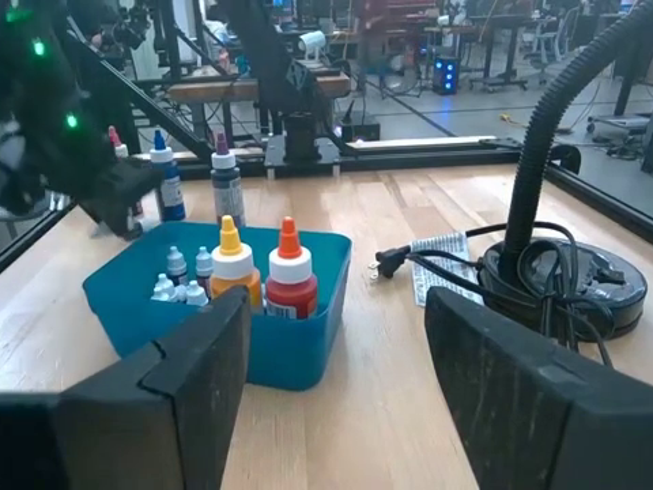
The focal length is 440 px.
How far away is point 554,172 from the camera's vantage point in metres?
0.69

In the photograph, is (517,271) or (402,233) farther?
(402,233)

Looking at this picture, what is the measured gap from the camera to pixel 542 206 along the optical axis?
600 millimetres

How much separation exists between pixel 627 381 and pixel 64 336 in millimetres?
401

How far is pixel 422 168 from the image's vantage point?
754 mm

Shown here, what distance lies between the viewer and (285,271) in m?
0.27

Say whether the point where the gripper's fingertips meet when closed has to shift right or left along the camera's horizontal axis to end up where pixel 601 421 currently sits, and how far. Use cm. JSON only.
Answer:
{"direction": "right", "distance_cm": 3.0}

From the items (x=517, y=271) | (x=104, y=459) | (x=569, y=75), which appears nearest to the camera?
(x=104, y=459)

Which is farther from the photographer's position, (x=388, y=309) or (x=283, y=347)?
(x=388, y=309)

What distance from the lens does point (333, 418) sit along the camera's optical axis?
28.4 centimetres

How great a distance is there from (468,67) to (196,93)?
377.0cm

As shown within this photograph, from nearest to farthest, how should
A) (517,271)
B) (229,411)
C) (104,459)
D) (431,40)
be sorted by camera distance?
(104,459) → (229,411) → (517,271) → (431,40)

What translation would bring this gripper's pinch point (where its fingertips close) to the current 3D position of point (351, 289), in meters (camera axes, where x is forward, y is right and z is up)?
(0.313, 0.019, -0.023)

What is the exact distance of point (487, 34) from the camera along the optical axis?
155.86 inches

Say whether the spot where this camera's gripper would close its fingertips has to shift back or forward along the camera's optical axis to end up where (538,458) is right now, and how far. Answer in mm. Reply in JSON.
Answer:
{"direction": "back", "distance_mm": 43}

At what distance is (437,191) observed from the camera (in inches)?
25.65

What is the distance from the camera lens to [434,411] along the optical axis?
0.29 m

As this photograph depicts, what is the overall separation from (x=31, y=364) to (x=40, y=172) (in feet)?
0.50

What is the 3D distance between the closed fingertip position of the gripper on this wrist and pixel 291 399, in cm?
20.9

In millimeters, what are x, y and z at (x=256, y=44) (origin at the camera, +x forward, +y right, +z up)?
(591, -95, 270)

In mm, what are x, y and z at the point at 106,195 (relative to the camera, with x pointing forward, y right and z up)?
(349, -179, 40)

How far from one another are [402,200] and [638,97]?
4.93m

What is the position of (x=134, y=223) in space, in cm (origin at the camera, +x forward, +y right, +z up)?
(53.5, -24.0, 2.6)

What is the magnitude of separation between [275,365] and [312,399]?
0.119 ft

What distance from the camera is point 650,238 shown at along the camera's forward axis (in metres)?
0.50

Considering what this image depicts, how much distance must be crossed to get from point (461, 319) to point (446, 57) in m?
4.38

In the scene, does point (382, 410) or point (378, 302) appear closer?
point (382, 410)
